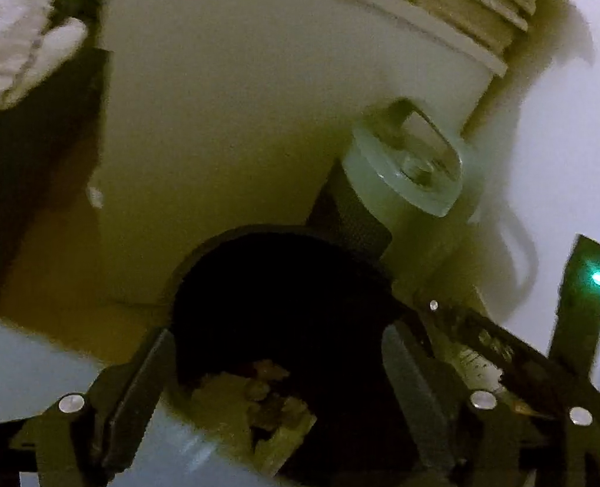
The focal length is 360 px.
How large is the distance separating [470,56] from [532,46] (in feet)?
0.45

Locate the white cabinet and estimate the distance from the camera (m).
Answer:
(257, 111), 0.490 m

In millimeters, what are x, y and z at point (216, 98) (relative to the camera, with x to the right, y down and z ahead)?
(-114, -201, 465)

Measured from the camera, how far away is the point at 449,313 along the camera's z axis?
21.2 cm

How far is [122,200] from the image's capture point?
0.56 metres

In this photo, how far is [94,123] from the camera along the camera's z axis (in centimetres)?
111.8

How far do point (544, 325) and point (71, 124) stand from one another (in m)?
1.26

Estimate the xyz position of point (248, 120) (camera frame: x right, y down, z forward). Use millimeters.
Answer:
(-74, -178, 499)

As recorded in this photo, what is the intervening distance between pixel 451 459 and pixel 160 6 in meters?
0.49

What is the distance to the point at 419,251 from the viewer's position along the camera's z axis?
0.42 metres

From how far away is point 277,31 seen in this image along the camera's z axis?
40.8 cm

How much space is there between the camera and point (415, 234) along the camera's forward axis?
0.40 m

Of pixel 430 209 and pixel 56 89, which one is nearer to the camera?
pixel 430 209

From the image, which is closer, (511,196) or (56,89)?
(511,196)

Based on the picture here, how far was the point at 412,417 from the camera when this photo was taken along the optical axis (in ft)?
0.29

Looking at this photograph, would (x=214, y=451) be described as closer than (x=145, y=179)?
Yes

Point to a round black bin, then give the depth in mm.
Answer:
[239,242], 362 mm

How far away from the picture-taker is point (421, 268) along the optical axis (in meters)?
0.44

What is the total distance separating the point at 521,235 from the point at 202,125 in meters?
0.51
